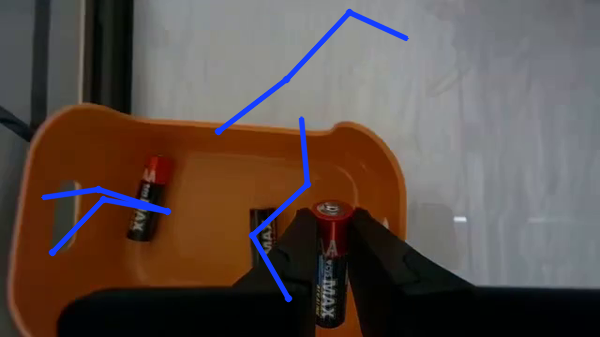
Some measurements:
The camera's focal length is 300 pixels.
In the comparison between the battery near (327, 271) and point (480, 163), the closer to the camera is the battery near (327, 271).
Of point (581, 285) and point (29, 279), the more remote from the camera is point (581, 285).
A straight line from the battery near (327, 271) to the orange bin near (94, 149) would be 12 cm long.
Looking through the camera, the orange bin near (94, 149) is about 14 cm away.
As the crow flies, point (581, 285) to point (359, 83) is 15 cm.
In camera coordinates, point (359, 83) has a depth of 16 cm.
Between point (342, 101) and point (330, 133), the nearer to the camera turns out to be point (330, 133).
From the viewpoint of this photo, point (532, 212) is 15 cm away.
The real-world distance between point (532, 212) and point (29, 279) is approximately 23 cm.
